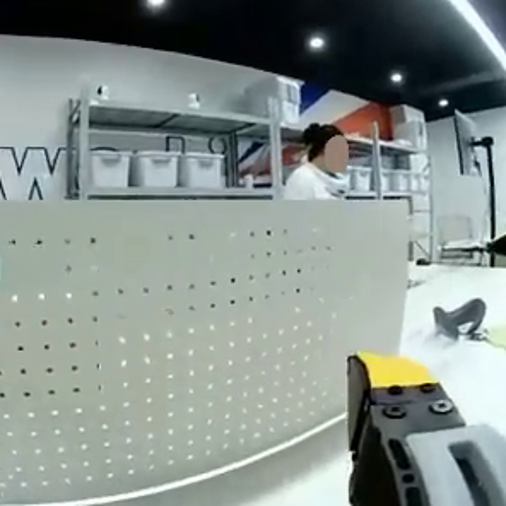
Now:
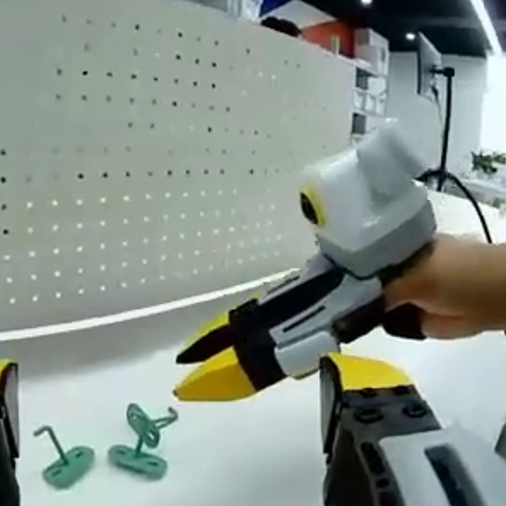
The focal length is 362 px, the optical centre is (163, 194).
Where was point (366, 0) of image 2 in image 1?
[397, 78]
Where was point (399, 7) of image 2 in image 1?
[428, 77]
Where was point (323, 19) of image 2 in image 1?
[359, 105]
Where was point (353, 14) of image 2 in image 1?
[386, 95]
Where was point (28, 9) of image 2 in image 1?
[111, 233]
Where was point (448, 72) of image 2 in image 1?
[487, 142]
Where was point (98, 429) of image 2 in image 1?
out of view
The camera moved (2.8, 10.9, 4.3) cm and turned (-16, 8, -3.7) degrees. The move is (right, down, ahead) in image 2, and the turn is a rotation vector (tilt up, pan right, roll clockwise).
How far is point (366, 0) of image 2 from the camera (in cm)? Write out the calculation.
Same point in image 1: (397, 78)
Lens distortion: too large to triangulate
Depth by eye ~ 353.0 cm
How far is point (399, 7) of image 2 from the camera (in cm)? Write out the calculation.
Same point in image 1: (428, 77)
Lens distortion: too large to triangulate
Depth by eye ~ 349.0 cm
